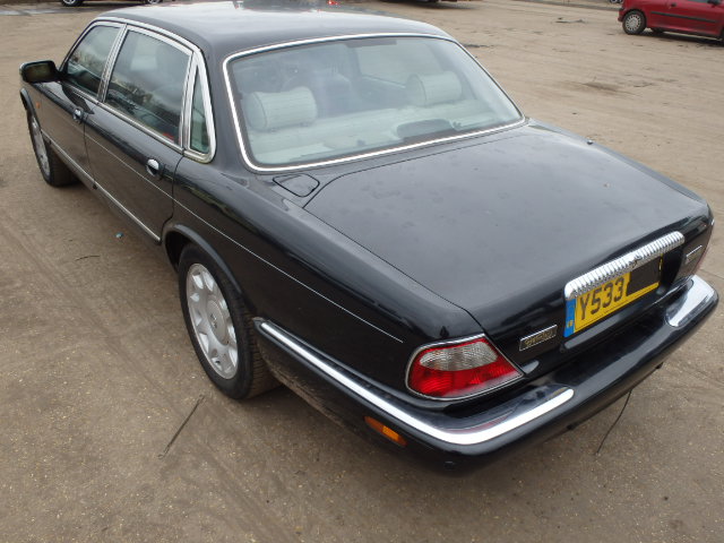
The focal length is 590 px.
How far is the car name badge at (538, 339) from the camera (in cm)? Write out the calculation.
Edge pixels: (518, 346), (557, 329)
Physical span ≈ 11.3 cm
Span in pixels = √((557 − 518)² + (346 − 329)²) = 43 px
Depth = focal length × physical span / span in pixels = 590 × 11.3 / 43 = 155.0 cm
